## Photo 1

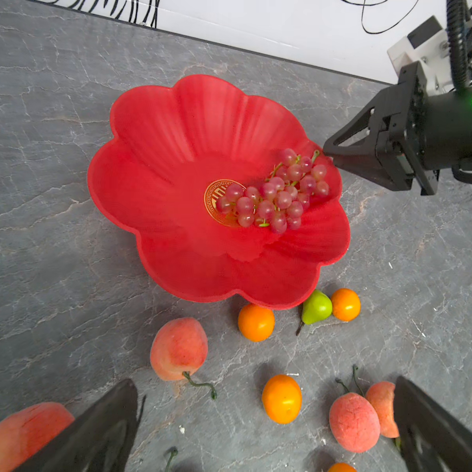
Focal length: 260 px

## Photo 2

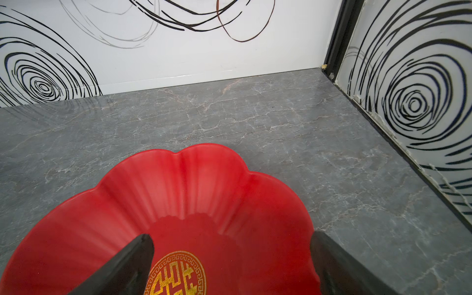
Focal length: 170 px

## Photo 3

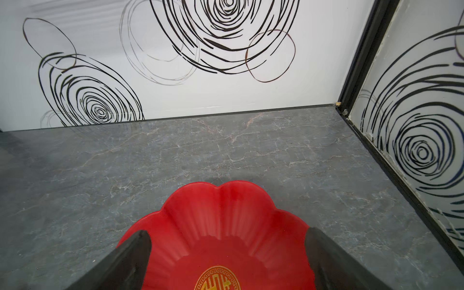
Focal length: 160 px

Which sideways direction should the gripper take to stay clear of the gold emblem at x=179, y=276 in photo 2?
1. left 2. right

2. right

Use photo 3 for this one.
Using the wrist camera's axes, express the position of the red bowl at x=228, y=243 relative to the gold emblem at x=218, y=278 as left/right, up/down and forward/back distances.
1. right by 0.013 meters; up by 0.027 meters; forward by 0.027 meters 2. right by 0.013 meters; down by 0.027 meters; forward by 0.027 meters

1. right by 0.013 meters; up by 0.027 meters; forward by 0.027 meters

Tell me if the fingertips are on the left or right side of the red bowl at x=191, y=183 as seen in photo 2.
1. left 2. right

2. right

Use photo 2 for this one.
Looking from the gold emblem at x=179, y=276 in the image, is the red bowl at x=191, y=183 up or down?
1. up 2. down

1. up

